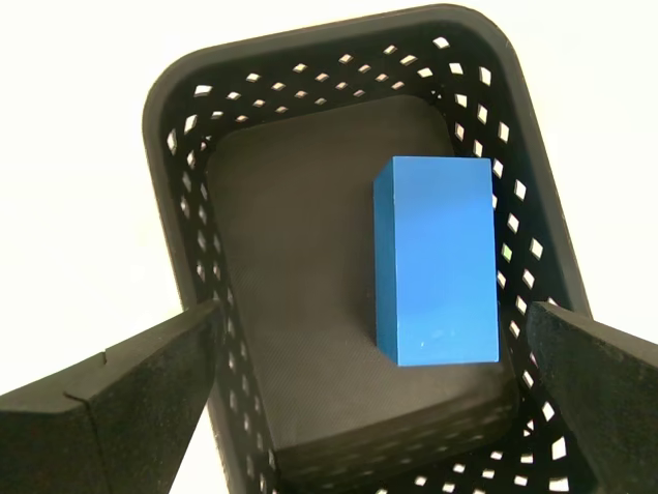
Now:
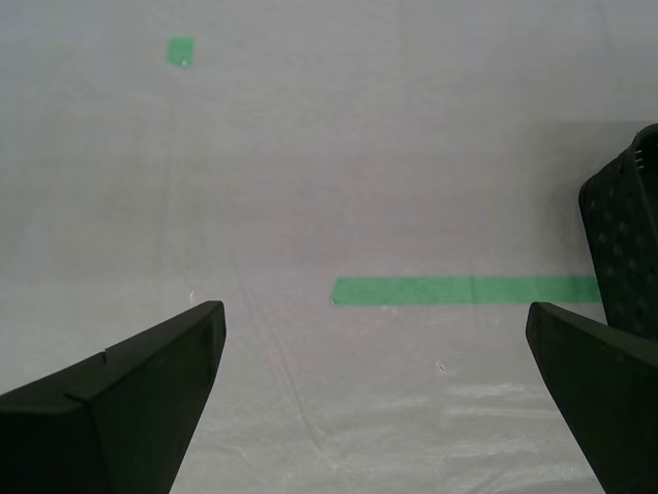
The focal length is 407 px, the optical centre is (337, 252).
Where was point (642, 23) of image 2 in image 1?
out of view
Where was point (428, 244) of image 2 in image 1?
out of view
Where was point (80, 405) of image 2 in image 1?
on the gripper
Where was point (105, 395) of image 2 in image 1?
on the gripper
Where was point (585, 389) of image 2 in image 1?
on the gripper
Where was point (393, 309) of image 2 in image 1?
out of view
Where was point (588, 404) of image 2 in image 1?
on the gripper
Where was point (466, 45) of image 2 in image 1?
out of view
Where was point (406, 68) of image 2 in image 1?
out of view
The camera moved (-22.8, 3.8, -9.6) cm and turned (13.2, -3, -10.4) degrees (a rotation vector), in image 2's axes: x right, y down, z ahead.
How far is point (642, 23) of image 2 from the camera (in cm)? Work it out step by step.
Same point in image 1: out of view, so can't triangulate
Estimated depth ≈ 34.2 cm
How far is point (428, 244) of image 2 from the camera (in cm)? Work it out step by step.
Same point in image 1: out of view, so can't triangulate
Estimated depth ≈ 27.6 cm
